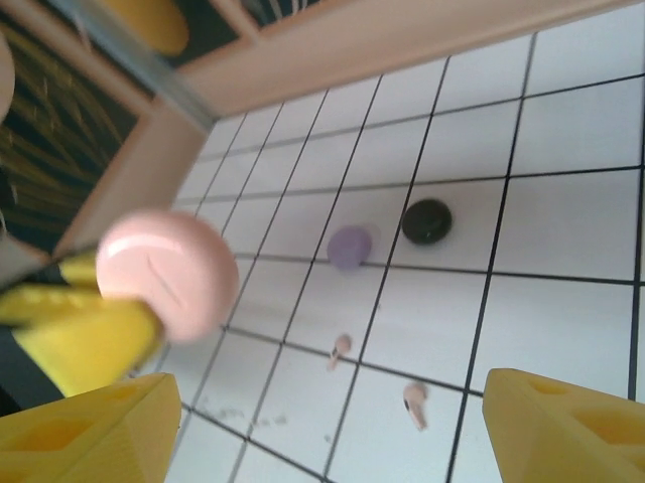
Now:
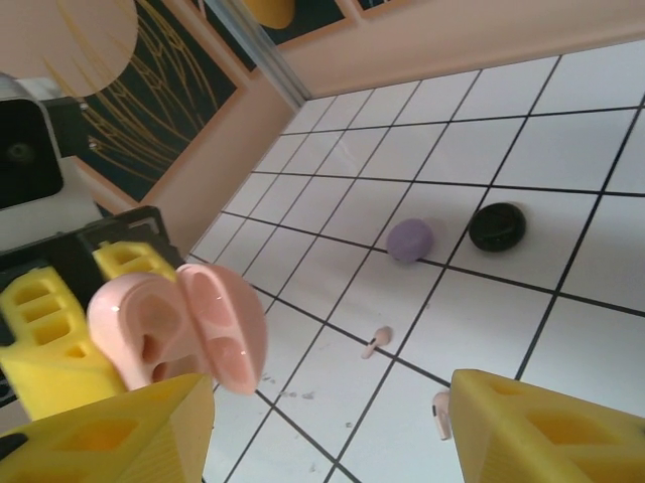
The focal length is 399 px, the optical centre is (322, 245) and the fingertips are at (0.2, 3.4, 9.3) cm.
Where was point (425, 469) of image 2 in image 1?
[410, 461]
